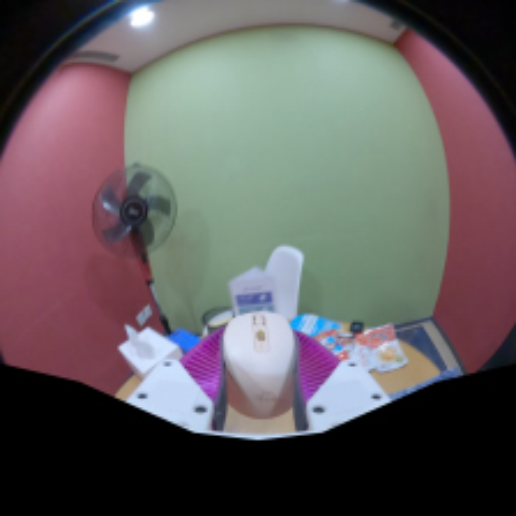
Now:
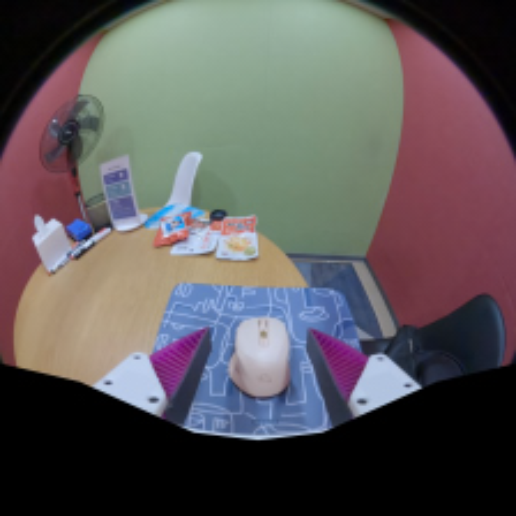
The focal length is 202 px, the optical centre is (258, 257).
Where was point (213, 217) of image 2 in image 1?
[353, 330]
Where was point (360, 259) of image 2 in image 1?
[428, 319]
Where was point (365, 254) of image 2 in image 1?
[432, 314]
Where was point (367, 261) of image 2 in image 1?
[434, 320]
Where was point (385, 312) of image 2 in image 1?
[453, 361]
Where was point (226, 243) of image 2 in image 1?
[379, 355]
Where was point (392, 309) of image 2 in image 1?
[458, 357]
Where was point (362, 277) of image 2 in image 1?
[432, 336]
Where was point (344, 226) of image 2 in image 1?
[415, 294]
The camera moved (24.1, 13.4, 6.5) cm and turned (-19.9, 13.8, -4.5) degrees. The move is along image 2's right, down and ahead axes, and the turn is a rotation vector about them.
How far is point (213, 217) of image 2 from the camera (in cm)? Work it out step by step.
In image 1: (353, 330)
Lens distortion: too large to triangulate
Depth ≈ 50.3 cm
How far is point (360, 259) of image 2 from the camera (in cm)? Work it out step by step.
In image 1: (428, 319)
Lens distortion: too large to triangulate
Depth ≈ 160.6 cm
